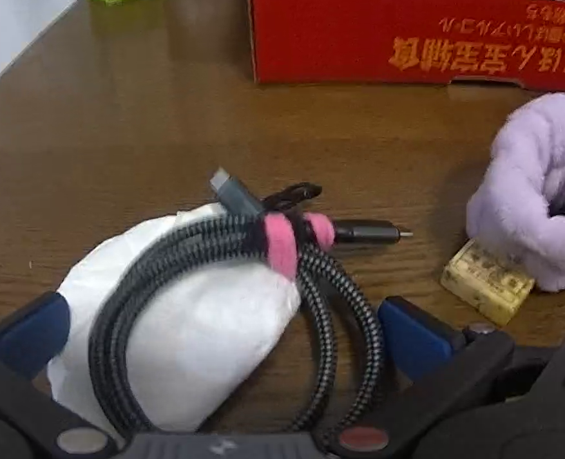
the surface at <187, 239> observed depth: 5.9 in
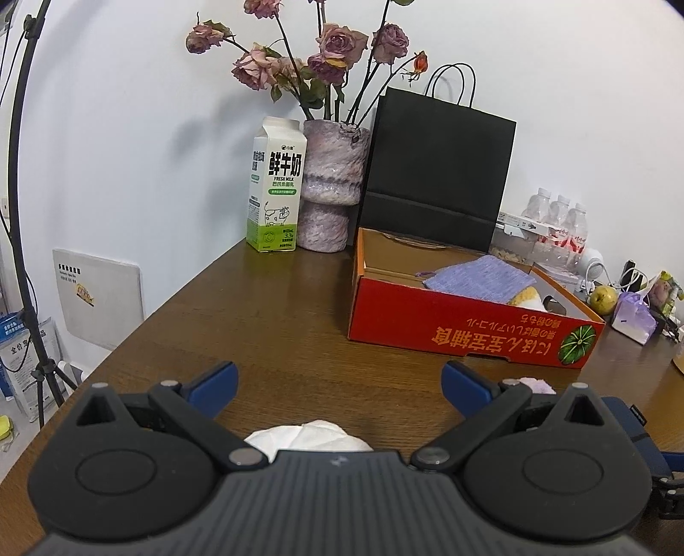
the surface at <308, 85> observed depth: 19.1 in
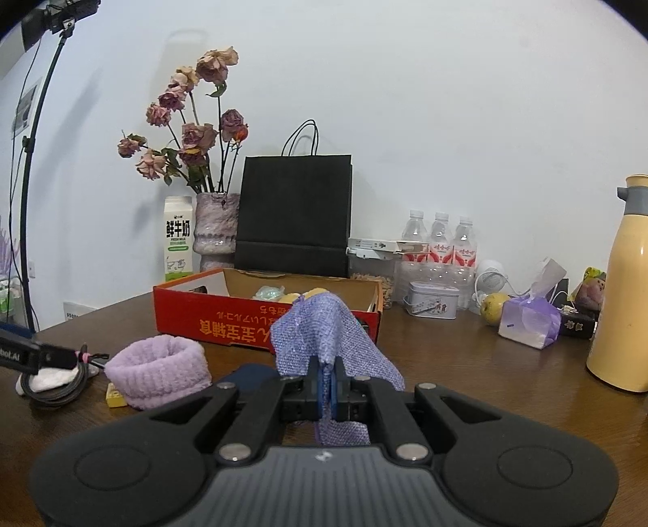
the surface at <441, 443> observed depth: 2.6 in
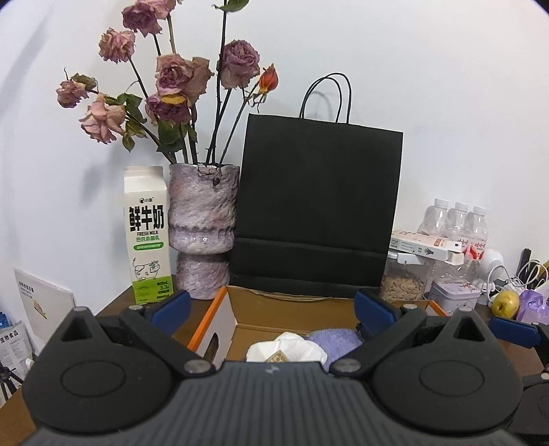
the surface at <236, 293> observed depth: 14.3 in
